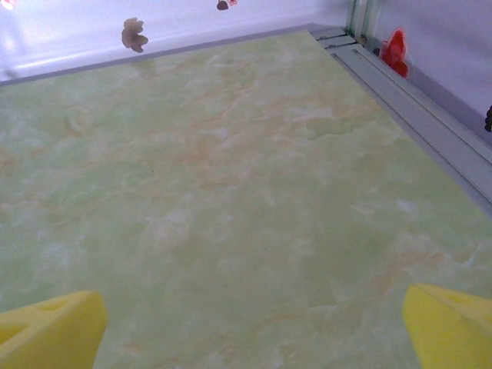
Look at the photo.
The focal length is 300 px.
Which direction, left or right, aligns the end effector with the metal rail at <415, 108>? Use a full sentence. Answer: From the hand's current position, the metal rail at <415, 108> is to the right.
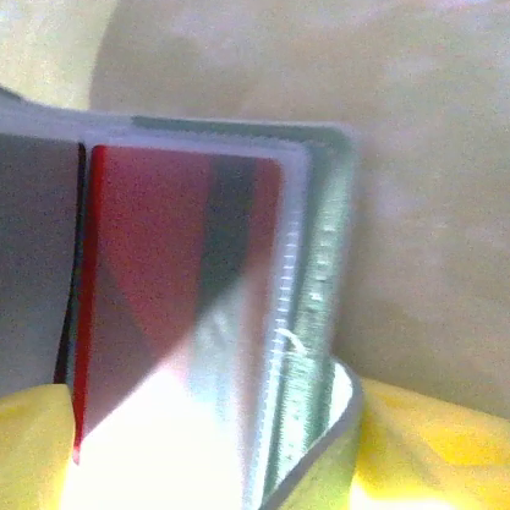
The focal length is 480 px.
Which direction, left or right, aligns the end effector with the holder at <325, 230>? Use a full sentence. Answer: From the hand's current position, the holder at <325, 230> is to the right.
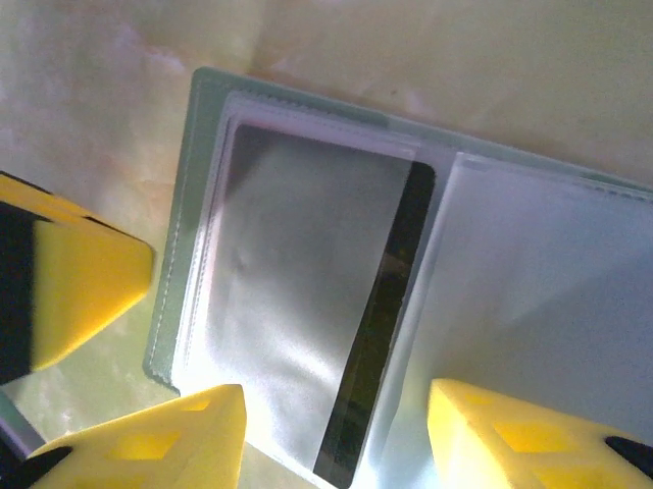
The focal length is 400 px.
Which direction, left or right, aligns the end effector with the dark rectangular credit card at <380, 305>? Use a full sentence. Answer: From the hand's current position, the dark rectangular credit card at <380, 305> is to the right.
